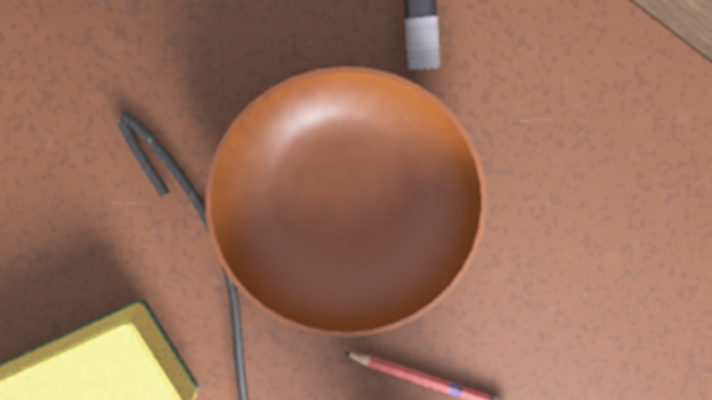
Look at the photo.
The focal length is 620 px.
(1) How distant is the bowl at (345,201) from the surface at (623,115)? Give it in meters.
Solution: 0.178
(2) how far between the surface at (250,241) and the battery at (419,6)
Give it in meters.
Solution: 0.168
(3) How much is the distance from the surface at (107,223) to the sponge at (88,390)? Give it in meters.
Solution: 0.103
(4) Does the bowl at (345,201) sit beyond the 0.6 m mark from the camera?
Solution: No.
